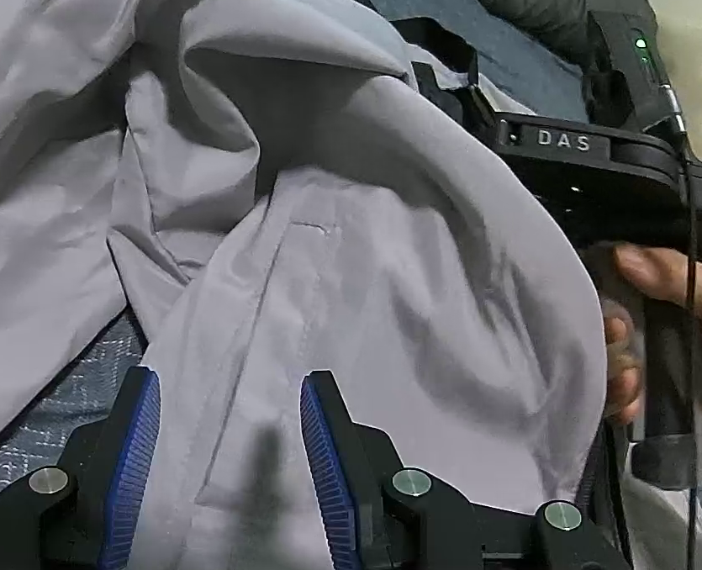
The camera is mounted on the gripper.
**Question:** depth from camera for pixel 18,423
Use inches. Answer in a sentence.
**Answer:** I'd say 5.4 in.

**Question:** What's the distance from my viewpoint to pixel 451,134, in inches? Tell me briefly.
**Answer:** Around 6.9 in.

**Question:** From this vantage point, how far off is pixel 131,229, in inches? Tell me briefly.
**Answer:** 7.0 in from the camera.

